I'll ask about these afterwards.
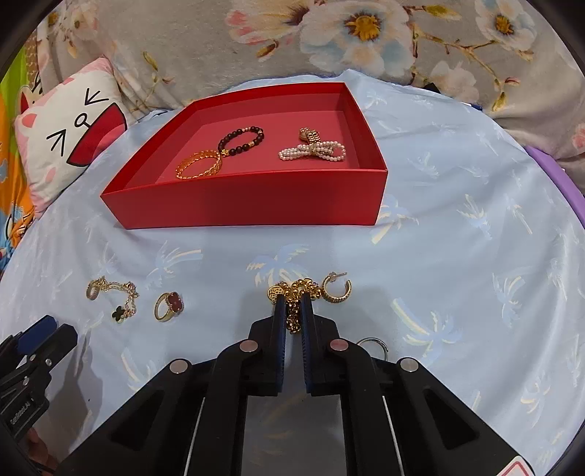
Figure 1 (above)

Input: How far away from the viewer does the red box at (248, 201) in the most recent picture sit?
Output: Roughly 0.150 meters.
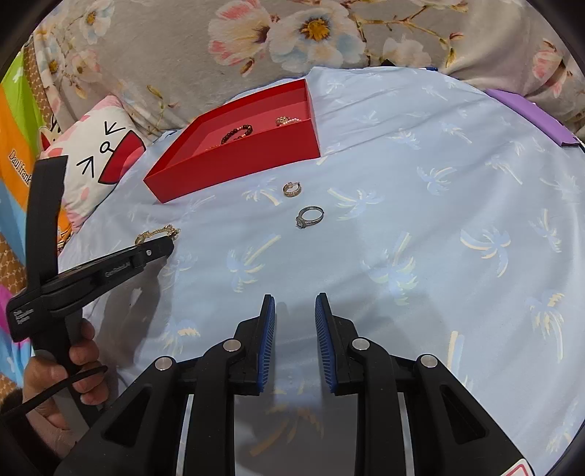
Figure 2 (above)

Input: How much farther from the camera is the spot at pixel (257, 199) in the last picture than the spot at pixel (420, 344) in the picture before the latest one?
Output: 0.118 meters.
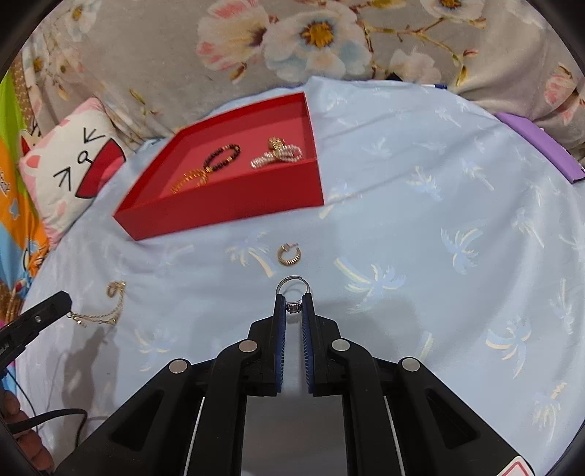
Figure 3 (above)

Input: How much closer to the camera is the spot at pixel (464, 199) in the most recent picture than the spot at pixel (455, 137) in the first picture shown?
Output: 0.059 meters.
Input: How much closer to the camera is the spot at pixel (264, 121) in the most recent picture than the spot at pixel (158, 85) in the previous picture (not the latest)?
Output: 0.093 meters.
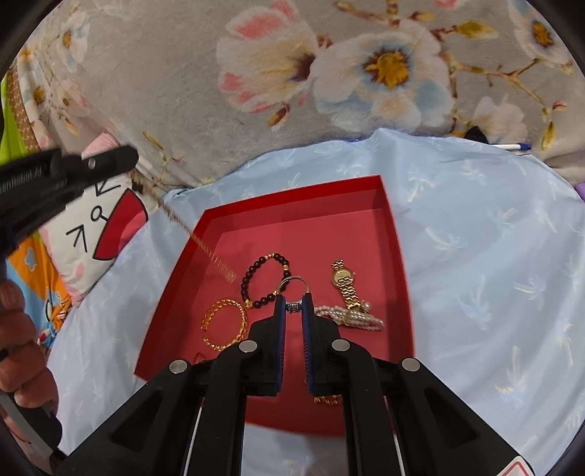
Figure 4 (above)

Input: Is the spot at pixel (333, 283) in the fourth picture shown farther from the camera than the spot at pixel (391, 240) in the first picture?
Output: Yes.
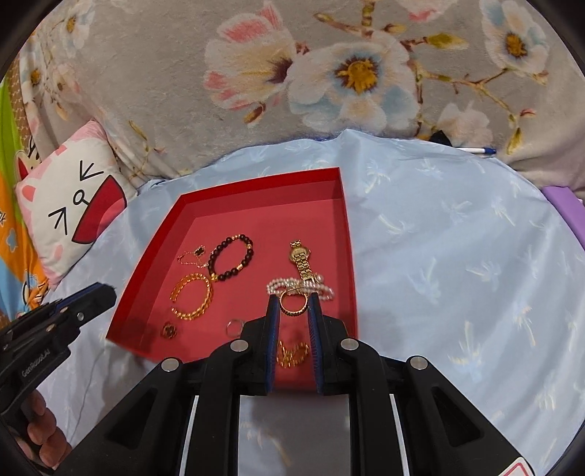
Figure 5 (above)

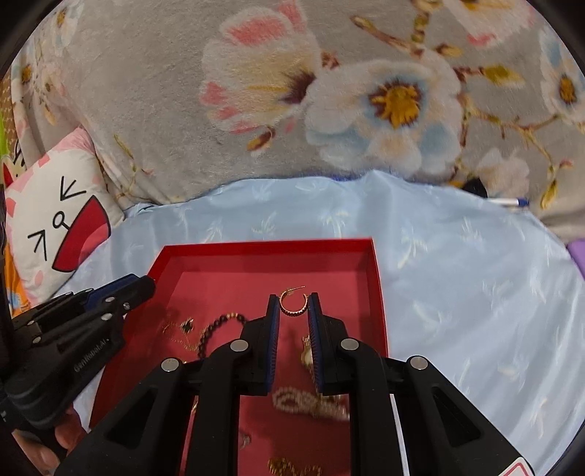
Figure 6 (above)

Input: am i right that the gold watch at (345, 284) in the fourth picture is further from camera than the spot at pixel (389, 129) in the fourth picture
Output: No.
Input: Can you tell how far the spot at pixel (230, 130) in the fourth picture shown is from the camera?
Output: Roughly 0.376 meters.
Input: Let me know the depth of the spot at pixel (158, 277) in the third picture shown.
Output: Roughly 0.192 meters.
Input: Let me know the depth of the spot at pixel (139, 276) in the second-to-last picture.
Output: Roughly 0.227 meters.
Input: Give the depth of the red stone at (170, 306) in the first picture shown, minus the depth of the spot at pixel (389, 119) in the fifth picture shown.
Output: -0.206 meters.
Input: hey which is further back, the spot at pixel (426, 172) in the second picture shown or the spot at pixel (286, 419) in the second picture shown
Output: The spot at pixel (426, 172) in the second picture shown.
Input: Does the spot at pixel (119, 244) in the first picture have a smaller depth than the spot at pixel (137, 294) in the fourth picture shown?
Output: Yes.
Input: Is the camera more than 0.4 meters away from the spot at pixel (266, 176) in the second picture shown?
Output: No.
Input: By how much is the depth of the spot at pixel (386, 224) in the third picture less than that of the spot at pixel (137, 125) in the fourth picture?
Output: 0.186 meters.
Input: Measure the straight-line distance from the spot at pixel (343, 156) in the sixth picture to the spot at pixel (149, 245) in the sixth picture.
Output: Roughly 0.341 meters.
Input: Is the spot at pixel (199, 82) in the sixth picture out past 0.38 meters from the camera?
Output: No.
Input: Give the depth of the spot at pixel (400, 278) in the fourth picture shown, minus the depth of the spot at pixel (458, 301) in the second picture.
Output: 0.062 meters.
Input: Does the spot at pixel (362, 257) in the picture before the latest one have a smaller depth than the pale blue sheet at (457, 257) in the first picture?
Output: No.
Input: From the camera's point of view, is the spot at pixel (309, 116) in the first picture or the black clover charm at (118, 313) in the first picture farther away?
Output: The spot at pixel (309, 116) in the first picture.
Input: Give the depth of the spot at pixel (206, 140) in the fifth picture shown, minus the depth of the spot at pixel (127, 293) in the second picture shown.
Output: 0.227 meters.
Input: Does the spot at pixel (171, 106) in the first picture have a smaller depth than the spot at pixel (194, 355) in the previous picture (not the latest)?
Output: No.
